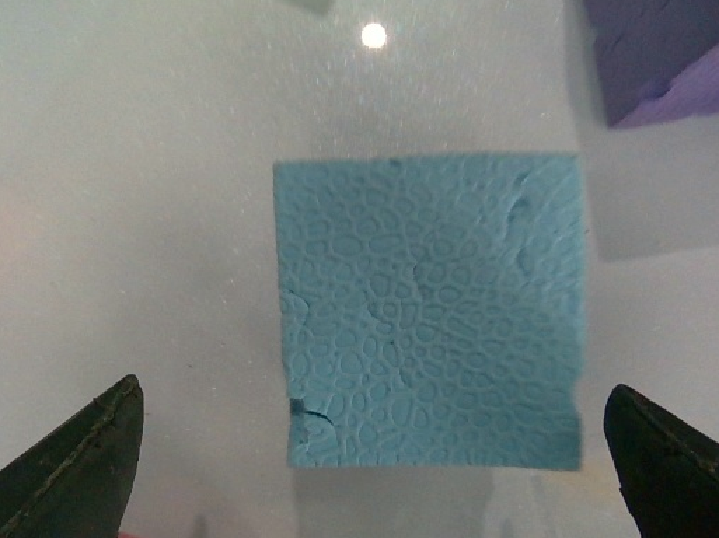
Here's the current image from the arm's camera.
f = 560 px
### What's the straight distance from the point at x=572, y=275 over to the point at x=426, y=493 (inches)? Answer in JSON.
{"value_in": 4.1}

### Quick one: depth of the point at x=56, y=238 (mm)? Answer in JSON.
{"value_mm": 195}

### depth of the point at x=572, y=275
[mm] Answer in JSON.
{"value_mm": 110}

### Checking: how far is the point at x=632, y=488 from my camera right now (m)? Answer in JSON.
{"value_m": 0.094}

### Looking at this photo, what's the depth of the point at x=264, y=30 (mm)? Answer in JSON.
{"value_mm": 211}

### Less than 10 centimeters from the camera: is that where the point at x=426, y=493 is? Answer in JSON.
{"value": false}

